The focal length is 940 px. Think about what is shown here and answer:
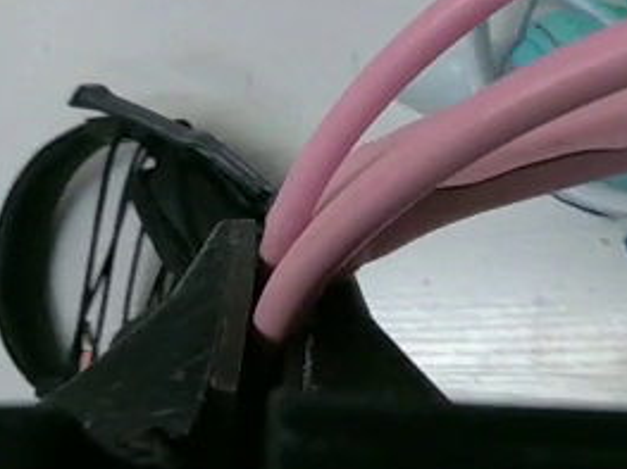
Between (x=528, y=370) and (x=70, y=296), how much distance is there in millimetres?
267

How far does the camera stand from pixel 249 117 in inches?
20.54

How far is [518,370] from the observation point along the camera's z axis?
0.44 m

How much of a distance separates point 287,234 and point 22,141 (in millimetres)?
516

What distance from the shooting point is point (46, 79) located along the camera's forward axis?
589 millimetres

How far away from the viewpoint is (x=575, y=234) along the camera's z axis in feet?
1.44

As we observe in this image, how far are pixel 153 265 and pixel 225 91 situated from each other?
4.29 inches

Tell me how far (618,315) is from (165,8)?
12.38 inches

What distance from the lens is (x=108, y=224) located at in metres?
0.49

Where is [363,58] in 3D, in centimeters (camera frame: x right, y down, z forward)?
(2.7, -9.5, 49.7)

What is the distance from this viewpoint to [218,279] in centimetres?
12.0

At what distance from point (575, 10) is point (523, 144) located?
0.31 metres

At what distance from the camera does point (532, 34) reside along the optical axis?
391 millimetres

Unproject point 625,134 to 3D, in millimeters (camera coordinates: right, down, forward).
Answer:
(32, -10, 96)

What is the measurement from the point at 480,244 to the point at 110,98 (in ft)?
0.65

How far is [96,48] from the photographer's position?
575mm

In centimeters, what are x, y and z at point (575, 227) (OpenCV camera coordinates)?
(12.3, -0.4, 43.8)

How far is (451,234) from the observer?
0.46 metres
